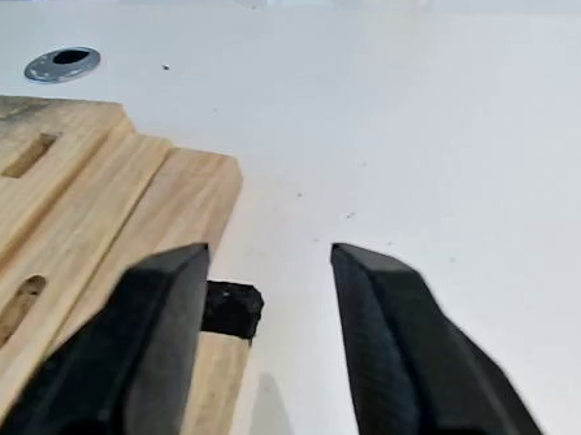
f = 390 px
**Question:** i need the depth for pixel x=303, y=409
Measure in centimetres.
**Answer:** That's 12.9 cm.

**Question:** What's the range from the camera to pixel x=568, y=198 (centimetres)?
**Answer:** I'd estimate 19.5 cm.

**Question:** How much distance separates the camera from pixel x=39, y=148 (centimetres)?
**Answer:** 19.5 cm or so.

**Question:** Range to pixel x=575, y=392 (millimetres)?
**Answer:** Close to 133 mm.

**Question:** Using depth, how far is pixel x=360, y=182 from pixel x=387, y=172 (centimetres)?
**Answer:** roughly 1.7 cm

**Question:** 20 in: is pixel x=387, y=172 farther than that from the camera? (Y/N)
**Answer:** N

